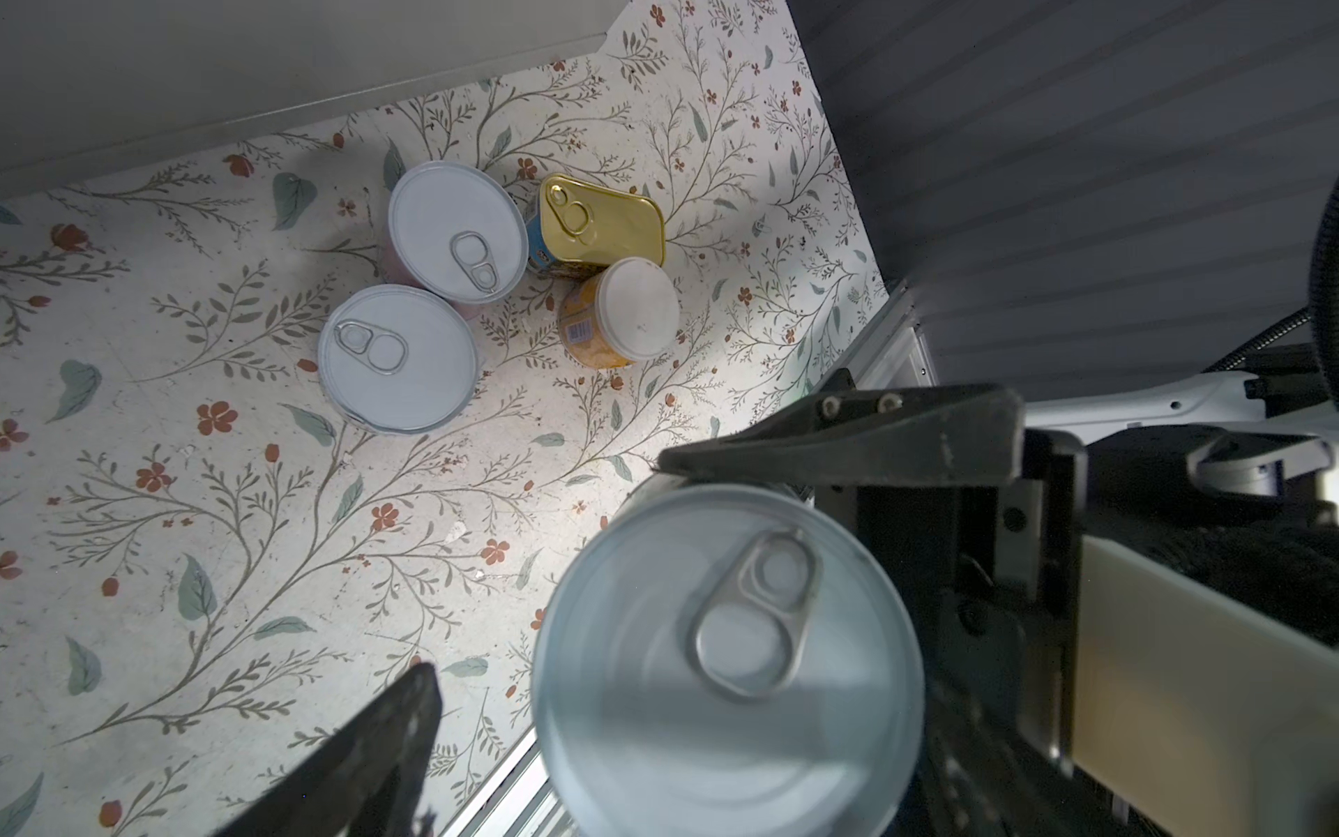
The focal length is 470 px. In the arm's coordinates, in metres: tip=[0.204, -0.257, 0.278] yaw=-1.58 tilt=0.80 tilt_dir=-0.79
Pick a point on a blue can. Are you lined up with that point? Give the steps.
Blue can: pixel (724, 653)
Going straight down, the gripper lands at: (666, 691)
Offset right in the picture ≈ 0.009 m
Offset up in the picture ≈ 0.007 m
Picture right, in the arm's axes = (cos(yaw), sin(yaw)) = (cos(-1.58), sin(-1.58)) = (-0.009, -1.000)
Picture up, in the arm's axes = (-sin(yaw), cos(yaw)) = (1.000, -0.009)
Move = offset right × picture right + offset up × picture up = 0.009 × (-0.009, -1.000) + 0.007 × (1.000, -0.009) = (0.007, -0.009) m
New position = tip + move = (0.204, -0.257) + (0.007, -0.009) = (0.211, -0.266) m
Length of the move = √(0.007² + (-0.009)²) = 0.011 m
Lined up (within 0.02 m)? 0.011 < 0.02, so yes
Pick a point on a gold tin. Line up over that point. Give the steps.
Gold tin: pixel (602, 225)
Going straight down, the gripper lands at: (666, 691)
Offset right in the picture ≈ 0.099 m (as if seen from straight overhead; perspective puts the point's pixel left of the landing spot)
Offset up in the picture ≈ 0.197 m
Picture right, in the arm's axes = (cos(yaw), sin(yaw)) = (cos(-1.58), sin(-1.58)) = (-0.009, -1.000)
Picture up, in the arm's axes = (-sin(yaw), cos(yaw)) = (1.000, -0.009)
Move = offset right × picture right + offset up × picture up = 0.099 × (-0.009, -1.000) + 0.197 × (1.000, -0.009) = (0.196, -0.101) m
New position = tip + move = (0.204, -0.257) + (0.196, -0.101) = (0.400, -0.358) m
Length of the move = √(0.196² + (-0.101)²) = 0.220 m
Already lined up (within 0.02 m)? 0.220 ≥ 0.02, so no
